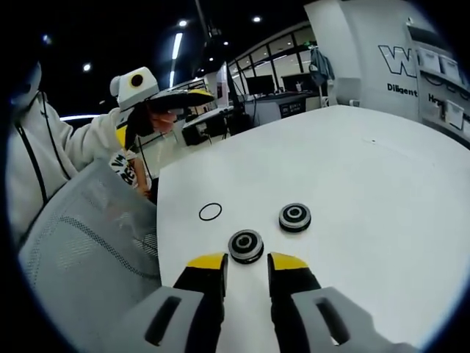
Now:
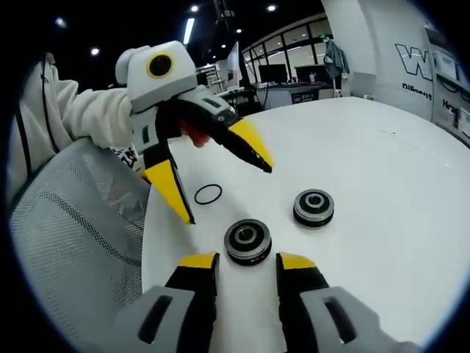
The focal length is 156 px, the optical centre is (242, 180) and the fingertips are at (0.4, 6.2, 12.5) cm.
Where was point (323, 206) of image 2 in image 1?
[301, 216]
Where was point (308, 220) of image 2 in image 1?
[290, 228]
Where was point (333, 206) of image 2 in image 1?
[309, 215]
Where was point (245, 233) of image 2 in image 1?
[243, 240]
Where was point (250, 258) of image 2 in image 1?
[247, 258]
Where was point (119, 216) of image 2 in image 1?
[133, 238]
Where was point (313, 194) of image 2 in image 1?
[293, 207]
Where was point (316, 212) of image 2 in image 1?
[296, 221]
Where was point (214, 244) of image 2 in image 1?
[220, 251]
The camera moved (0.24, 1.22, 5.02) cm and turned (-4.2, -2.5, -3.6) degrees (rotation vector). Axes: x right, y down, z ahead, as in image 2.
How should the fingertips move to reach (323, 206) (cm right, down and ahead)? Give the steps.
Match in image 1: (301, 216)
Lens distortion: too large to triangulate
Depth by eye: about 13.5 cm
Right of the camera: about 7.9 cm
Down from the camera: about 2.5 cm
From the fingertips = (right, down, depth) - fingertips = (7.9, 2.5, 13.5) - (0.4, 6.2, 12.5) = (7.5, -3.7, 1.0) cm
Between the fingers? no
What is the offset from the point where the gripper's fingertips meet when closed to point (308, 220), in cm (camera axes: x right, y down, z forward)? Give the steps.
Match in image 1: (290, 228)
Lens distortion: too large to triangulate
Depth by eye: about 13.2 cm
Right of the camera: about 6.1 cm
Down from the camera: about 3.7 cm
From the fingertips = (right, down, depth) - fingertips = (6.1, 3.7, 13.2) - (0.4, 6.2, 12.5) = (5.7, -2.5, 0.7) cm
Between the fingers? no
